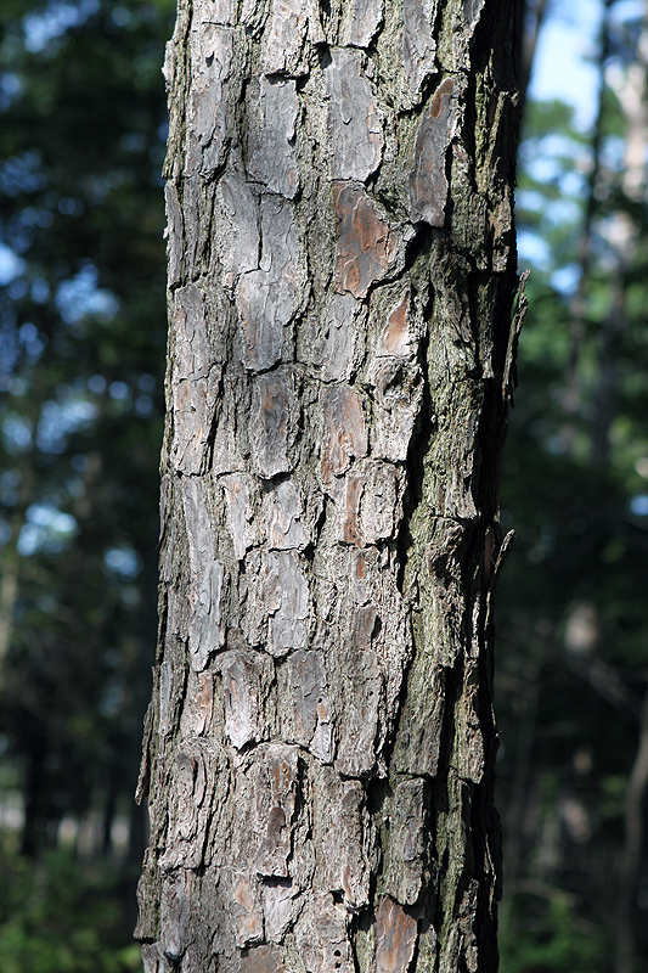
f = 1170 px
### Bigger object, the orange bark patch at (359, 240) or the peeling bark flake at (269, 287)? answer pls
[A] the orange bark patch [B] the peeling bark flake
B

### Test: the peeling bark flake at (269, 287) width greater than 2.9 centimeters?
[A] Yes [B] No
A

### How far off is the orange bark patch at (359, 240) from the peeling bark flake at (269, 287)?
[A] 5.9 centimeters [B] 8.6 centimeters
B

